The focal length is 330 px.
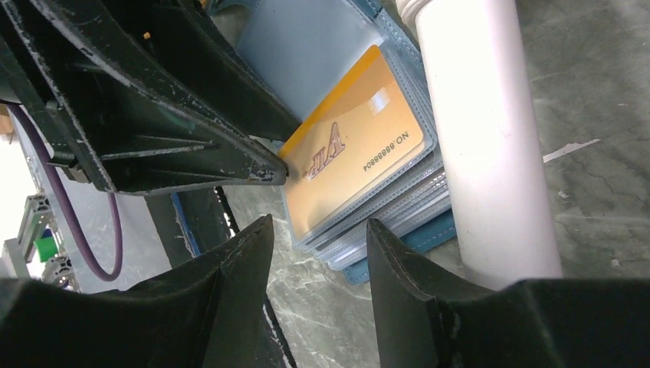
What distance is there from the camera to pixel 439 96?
0.091m

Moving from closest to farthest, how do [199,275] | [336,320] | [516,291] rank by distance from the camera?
[516,291] → [199,275] → [336,320]

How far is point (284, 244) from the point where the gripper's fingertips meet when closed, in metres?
0.085

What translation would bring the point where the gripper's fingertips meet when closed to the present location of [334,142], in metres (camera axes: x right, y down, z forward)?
(0.007, -0.037, 0.007)

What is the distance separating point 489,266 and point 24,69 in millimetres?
165

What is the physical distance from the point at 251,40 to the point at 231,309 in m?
0.172

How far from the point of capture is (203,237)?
0.289 metres

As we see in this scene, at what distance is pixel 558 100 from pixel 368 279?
0.122 metres

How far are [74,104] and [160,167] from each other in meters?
0.047

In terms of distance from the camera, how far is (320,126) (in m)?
0.165

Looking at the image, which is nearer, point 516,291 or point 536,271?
point 516,291

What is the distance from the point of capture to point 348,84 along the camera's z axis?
15.3 centimetres

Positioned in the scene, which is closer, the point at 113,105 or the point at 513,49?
the point at 513,49

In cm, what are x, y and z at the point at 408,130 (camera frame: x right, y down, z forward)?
(2.9, -1.9, 12.5)

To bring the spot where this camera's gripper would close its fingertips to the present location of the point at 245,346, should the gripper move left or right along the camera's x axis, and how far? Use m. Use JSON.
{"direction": "left", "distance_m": 0.020}

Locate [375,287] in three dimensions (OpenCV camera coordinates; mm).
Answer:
(15, 35, 111)

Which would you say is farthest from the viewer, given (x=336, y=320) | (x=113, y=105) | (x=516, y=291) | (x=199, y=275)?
(x=336, y=320)

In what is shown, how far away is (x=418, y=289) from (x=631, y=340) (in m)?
0.042

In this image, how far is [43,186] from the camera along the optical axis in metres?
0.603

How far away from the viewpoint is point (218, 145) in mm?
151

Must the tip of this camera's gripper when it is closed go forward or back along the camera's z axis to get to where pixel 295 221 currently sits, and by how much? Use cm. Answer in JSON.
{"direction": "forward", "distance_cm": 2.2}

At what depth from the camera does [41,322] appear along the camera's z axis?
0.035 metres

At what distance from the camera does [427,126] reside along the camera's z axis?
0.120 m

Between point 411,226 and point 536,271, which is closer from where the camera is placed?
point 536,271

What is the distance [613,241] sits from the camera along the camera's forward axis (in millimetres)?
117

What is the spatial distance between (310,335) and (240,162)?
137mm

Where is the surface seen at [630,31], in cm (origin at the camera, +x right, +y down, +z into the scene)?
(9.5, -4.8, 10.5)
